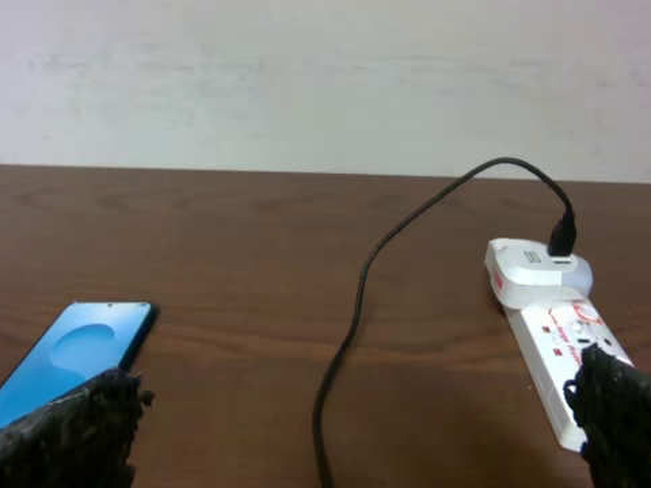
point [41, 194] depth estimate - 57.4 centimeters
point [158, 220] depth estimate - 51.0 centimeters
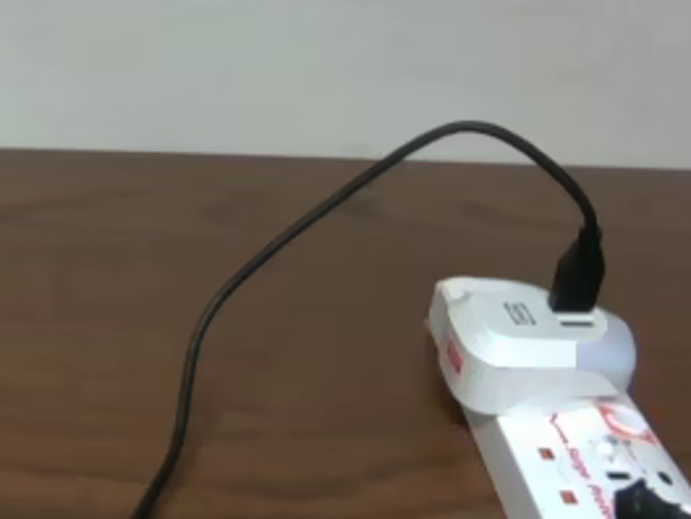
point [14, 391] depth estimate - 35.9 centimeters
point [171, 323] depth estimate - 42.3 centimeters
